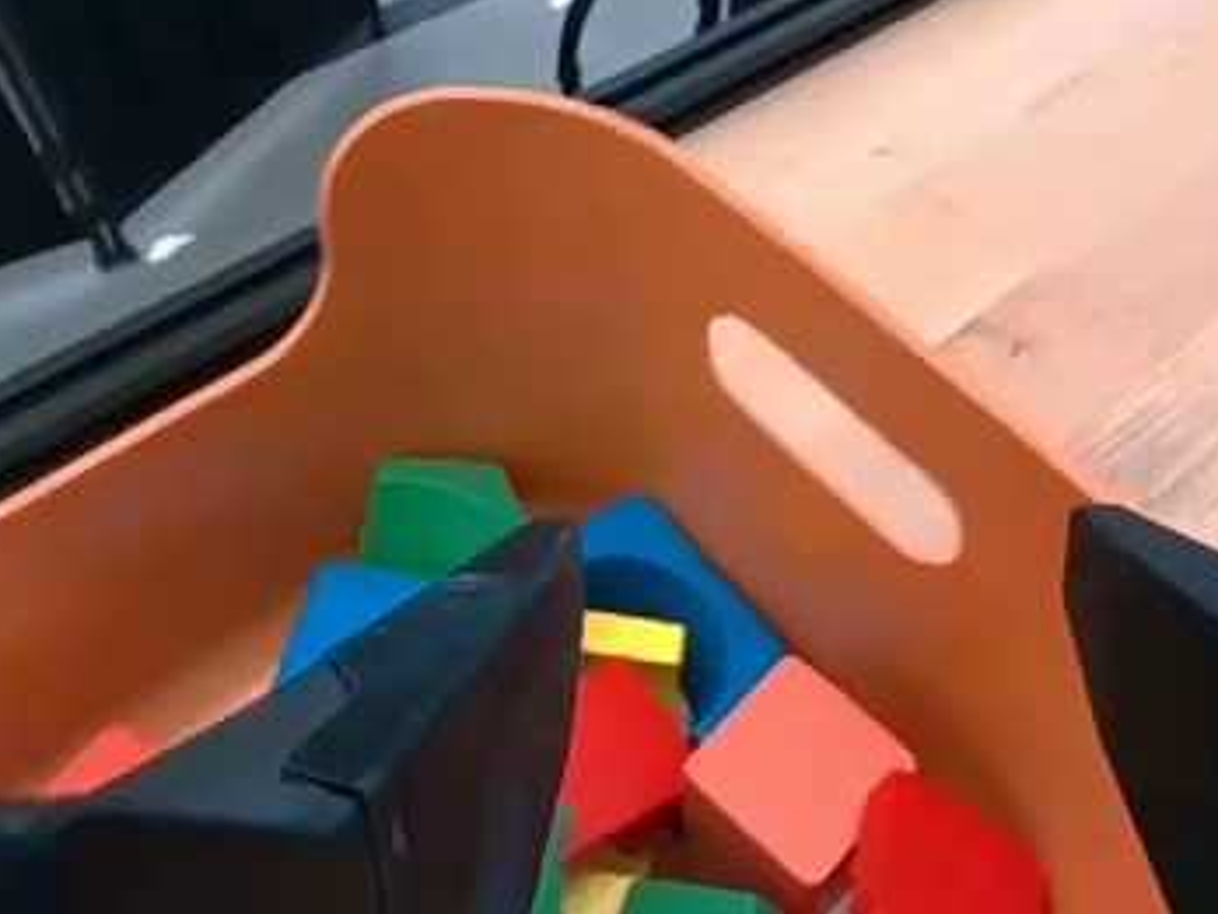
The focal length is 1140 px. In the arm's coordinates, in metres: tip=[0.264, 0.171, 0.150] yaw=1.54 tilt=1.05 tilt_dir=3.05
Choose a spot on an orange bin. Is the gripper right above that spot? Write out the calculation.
Orange bin: at (554, 285)
Going straight down, the gripper lands at: (708, 895)
Gap right in the image ≈ -0.034 m
Gap up in the image ≈ 0.104 m
Image right, in the arm's axes = (cos(yaw), sin(yaw)) = (cos(1.54), sin(1.54)) = (0.031, 1.000)
Image up, in the arm's axes = (-sin(yaw), cos(yaw)) = (-1.000, 0.031)
Move = gap right × image right + gap up × image up = -0.034 × (0.031, 1.000) + 0.104 × (-1.000, 0.031) = (-0.105, -0.031) m
New position = tip + move = (0.264, 0.171) + (-0.105, -0.031) = (0.159, 0.140) m
Length of the move = √((-0.105)² + (-0.031)²) = 0.109 m
Lined up (within 0.02 m)? 0.109 ≥ 0.02, so no
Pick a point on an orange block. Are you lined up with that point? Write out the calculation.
Orange block: at (789, 768)
Going straight down, the gripper lands at: (708, 895)
Gap right in the image ≈ 0.012 m
Gap up in the image ≈ 0.017 m
Image right, in the arm's axes = (cos(yaw), sin(yaw)) = (cos(1.54), sin(1.54)) = (0.031, 1.000)
Image up, in the arm's axes = (-sin(yaw), cos(yaw)) = (-1.000, 0.031)
Move = gap right × image right + gap up × image up = 0.012 × (0.031, 1.000) + 0.017 × (-1.000, 0.031) = (-0.017, 0.013) m
New position = tip + move = (0.264, 0.171) + (-0.017, 0.013) = (0.247, 0.184) m
Length of the move = √((-0.017)² + 0.013²) = 0.021 m
Lined up (within 0.02 m)? 0.021 ≥ 0.02, so no
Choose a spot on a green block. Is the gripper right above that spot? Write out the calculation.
Green block: at (439, 506)
Going straight down, the gripper lands at: (708, 895)
Gap right in the image ≈ -0.057 m
Gap up in the image ≈ 0.079 m
Image right, in the arm's axes = (cos(yaw), sin(yaw)) = (cos(1.54), sin(1.54)) = (0.031, 1.000)
Image up, in the arm's axes = (-sin(yaw), cos(yaw)) = (-1.000, 0.031)
Move = gap right × image right + gap up × image up = -0.057 × (0.031, 1.000) + 0.079 × (-1.000, 0.031) = (-0.081, -0.055) m
New position = tip + move = (0.264, 0.171) + (-0.081, -0.055) = (0.183, 0.116) m
Length of the move = √((-0.081)² + (-0.055)²) = 0.098 m
Lined up (within 0.02 m)? 0.098 ≥ 0.02, so no
